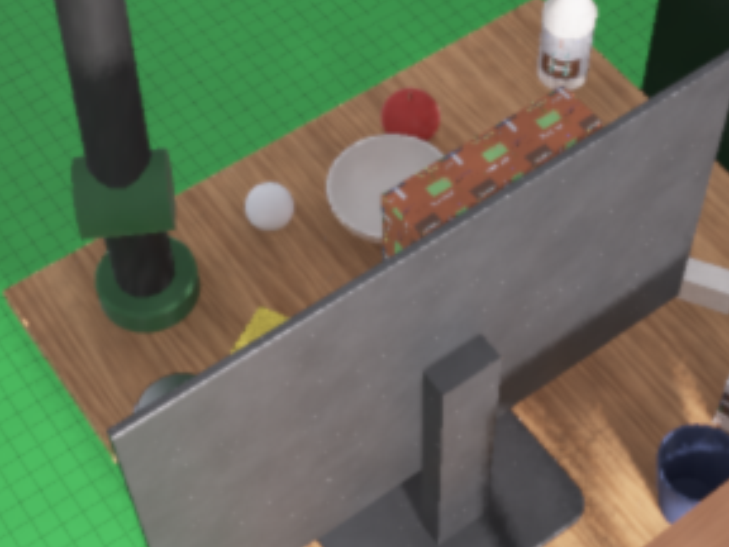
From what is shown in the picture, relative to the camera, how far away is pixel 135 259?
1.407m

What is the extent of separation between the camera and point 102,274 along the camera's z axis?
1.477m

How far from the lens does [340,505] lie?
1210 mm

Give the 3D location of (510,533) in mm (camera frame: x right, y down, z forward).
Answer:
(129, 230, 1343)

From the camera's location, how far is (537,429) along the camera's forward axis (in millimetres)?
1410

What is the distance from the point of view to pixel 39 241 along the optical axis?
7.979ft

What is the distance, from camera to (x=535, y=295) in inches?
45.53

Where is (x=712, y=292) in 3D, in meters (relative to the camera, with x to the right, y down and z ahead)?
(0.338, 0.019, 1.456)

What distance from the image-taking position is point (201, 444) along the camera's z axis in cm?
99.6

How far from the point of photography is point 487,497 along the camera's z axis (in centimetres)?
133.0

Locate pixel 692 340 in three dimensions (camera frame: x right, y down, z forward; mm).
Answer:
(318, 65, 1458)

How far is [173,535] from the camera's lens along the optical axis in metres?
1.065
